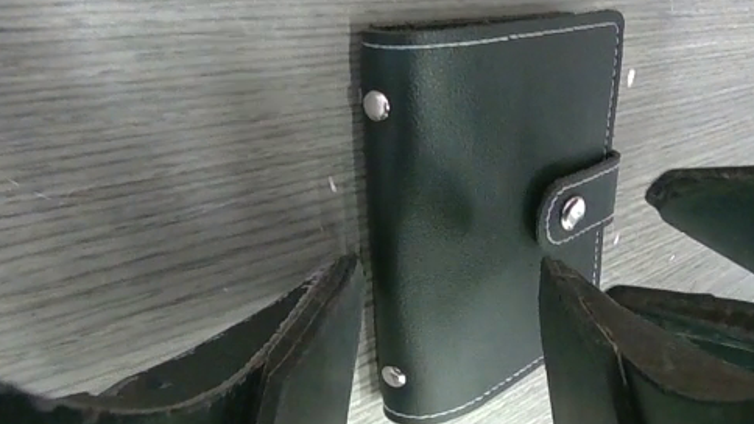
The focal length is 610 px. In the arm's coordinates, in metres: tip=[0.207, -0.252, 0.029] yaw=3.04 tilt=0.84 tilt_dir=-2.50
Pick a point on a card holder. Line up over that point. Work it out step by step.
Card holder: at (475, 180)
Going straight down, the gripper lands at: (437, 267)
Gap right in the picture ≈ 0.011 m
Gap up in the picture ≈ 0.021 m
Picture right, in the arm's axes = (cos(yaw), sin(yaw)) = (cos(3.04), sin(3.04)) = (-0.995, 0.101)
Picture up, in the arm's axes = (-sin(yaw), cos(yaw)) = (-0.101, -0.995)
Move = gap right · picture right + gap up · picture up = 0.011 · (-0.995, 0.101) + 0.021 · (-0.101, -0.995) = (-0.013, -0.020) m
New position = tip + move = (0.207, -0.252) + (-0.013, -0.020) = (0.194, -0.272) m
Distance to move = √((-0.013)² + (-0.020)²) = 0.024 m
Already lined up (within 0.02 m)? 0.024 ≥ 0.02, so no
